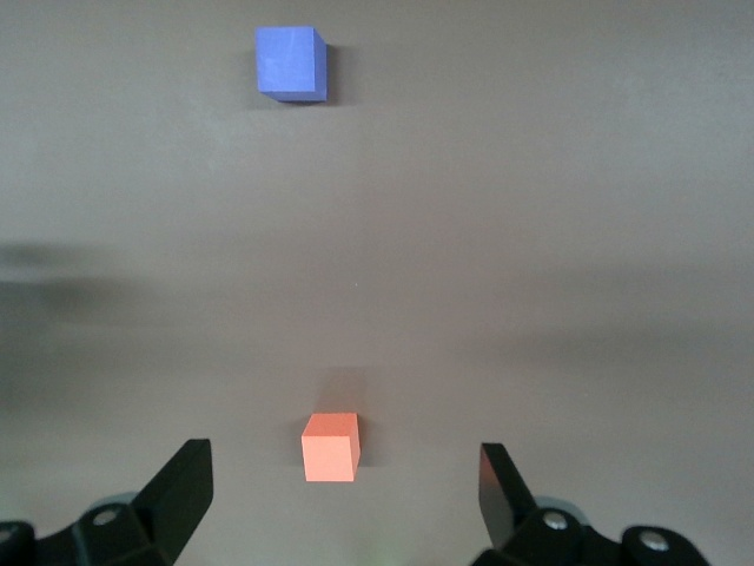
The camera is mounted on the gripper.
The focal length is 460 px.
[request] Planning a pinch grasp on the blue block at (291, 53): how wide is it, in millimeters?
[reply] The width across the blue block at (291, 53) works out to 71 millimeters.
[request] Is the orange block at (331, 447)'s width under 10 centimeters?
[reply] yep
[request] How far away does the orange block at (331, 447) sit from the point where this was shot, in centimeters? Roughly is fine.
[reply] From where the picture was taken, the orange block at (331, 447) is about 56 centimeters away.
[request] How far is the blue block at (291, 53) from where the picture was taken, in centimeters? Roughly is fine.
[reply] Relative to the camera, the blue block at (291, 53) sits at a depth of 45 centimeters.
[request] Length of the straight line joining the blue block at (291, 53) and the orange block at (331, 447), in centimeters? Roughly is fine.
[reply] Measured in 3D, the distance from the blue block at (291, 53) to the orange block at (331, 447) is 44 centimeters.
